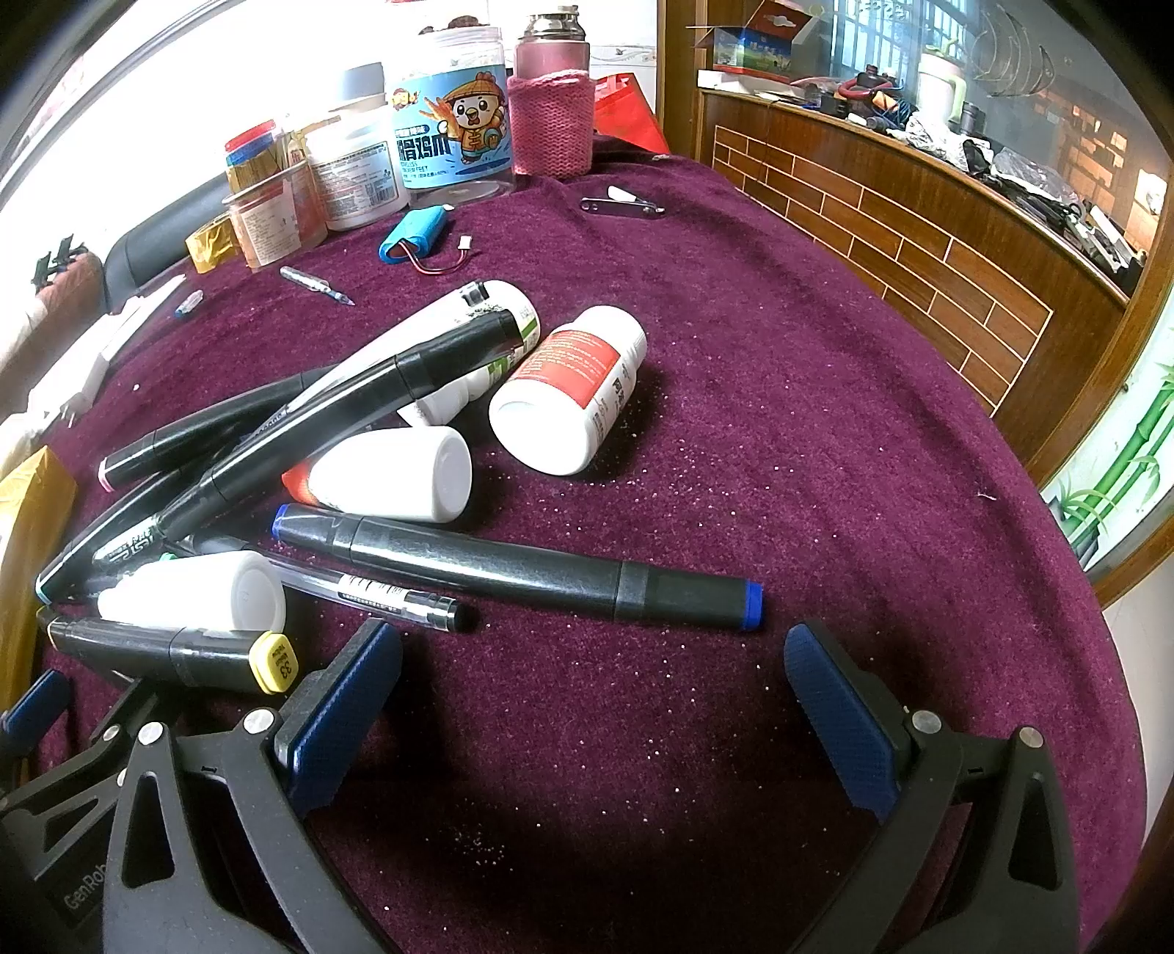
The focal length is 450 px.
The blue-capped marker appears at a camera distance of 5 inches.
